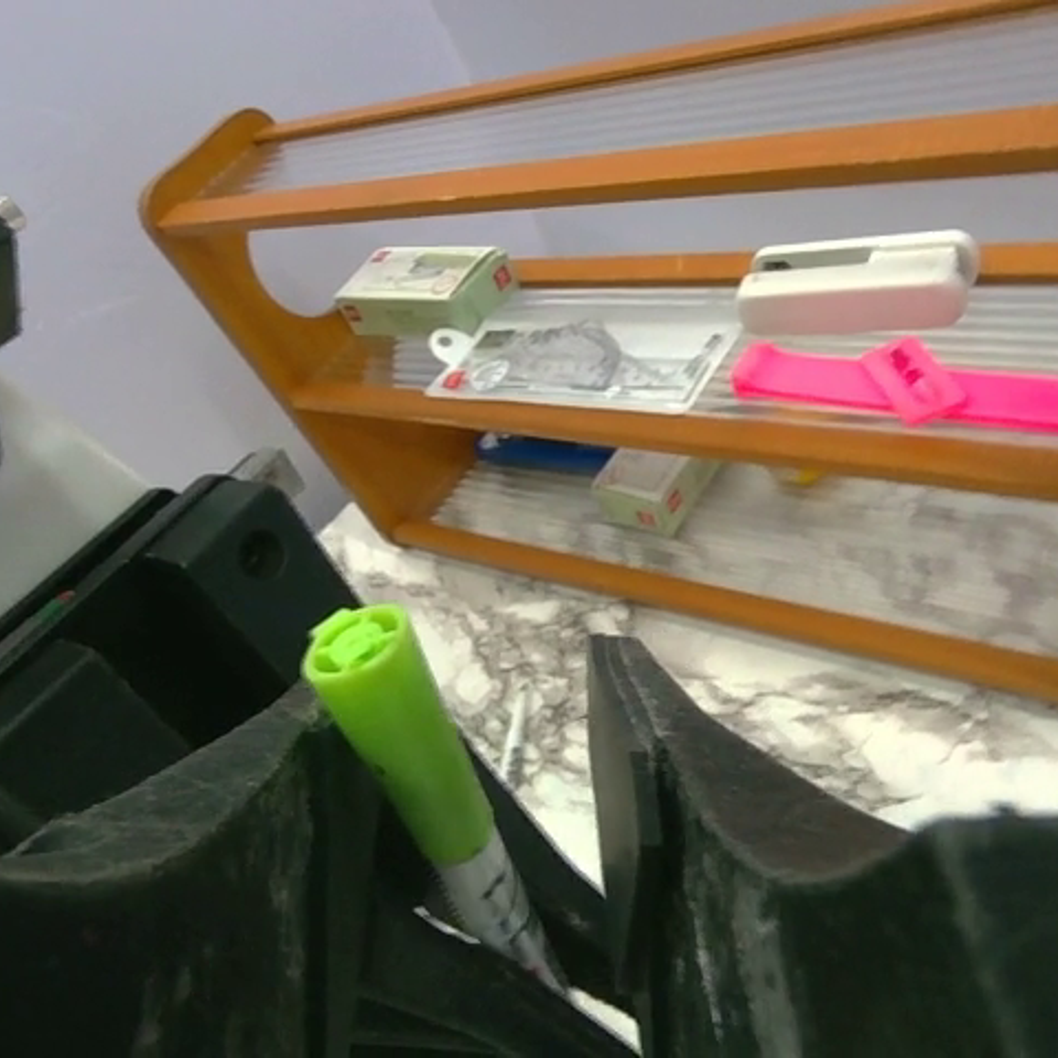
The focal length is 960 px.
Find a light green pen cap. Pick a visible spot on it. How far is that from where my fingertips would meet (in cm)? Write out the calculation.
Where the fingertips would meet: at (489, 653), depth ≈ 14.9 cm
Light green pen cap: at (366, 666), depth ≈ 10.4 cm
Ahead = object depth - fingertip depth = 10.4 - 14.9 = -4.5 cm
Right of the fingertips ≈ -1.1 cm
Down from the fingertips ≈ -0.4 cm
Distance = sqrt(ahead^2 + right^2 + down^2) = sqrt((-4.5)^2 + (-1.1)^2 + (-0.4)^2) = 4.6 cm
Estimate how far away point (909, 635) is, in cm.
47.8
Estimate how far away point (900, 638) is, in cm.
47.8
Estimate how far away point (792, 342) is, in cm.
44.6
